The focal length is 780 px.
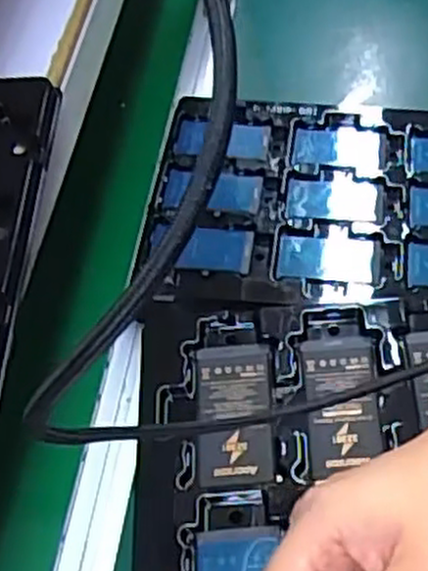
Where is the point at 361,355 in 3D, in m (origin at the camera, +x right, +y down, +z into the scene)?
(0.086, 0.040, 0.446)

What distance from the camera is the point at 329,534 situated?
0.276 meters

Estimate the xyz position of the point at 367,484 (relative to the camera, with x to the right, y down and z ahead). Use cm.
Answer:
(5.7, 7.3, 28.2)

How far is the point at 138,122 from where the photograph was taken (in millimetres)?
827

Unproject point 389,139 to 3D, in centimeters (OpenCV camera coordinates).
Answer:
(15.8, -13.0, 68.3)

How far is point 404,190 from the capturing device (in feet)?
2.155

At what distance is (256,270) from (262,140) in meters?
0.140

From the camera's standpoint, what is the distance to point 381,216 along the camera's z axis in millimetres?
642

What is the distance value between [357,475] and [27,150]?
0.283 m

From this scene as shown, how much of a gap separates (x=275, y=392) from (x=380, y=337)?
0.069 metres

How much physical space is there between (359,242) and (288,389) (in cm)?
22.5

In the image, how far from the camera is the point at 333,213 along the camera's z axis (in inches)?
25.71

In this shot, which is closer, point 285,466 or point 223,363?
point 285,466

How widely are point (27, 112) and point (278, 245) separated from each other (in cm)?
24.1

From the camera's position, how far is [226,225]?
655 mm

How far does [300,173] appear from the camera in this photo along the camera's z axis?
0.680 metres

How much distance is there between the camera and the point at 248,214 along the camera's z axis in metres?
0.659

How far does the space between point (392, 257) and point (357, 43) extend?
29.0cm

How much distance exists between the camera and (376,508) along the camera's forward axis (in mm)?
278
